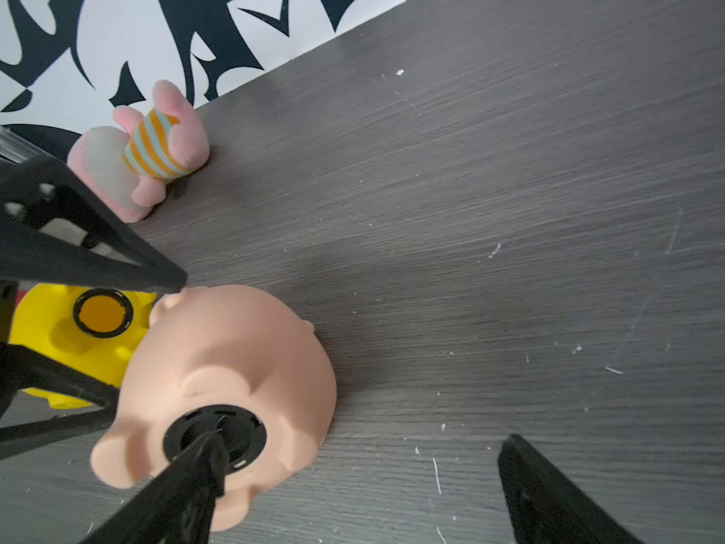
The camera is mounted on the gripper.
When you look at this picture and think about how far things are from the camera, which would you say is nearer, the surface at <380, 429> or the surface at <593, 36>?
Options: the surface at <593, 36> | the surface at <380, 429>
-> the surface at <380, 429>
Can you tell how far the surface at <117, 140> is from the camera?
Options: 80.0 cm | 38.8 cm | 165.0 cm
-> 38.8 cm
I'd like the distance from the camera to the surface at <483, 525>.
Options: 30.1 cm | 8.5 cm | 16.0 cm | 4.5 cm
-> 16.0 cm
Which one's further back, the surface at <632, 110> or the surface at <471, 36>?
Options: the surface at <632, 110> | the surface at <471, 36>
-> the surface at <471, 36>
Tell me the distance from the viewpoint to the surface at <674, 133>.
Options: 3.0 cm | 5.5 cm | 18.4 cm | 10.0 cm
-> 18.4 cm
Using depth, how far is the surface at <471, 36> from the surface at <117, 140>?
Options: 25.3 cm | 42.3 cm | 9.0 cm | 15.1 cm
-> 42.3 cm
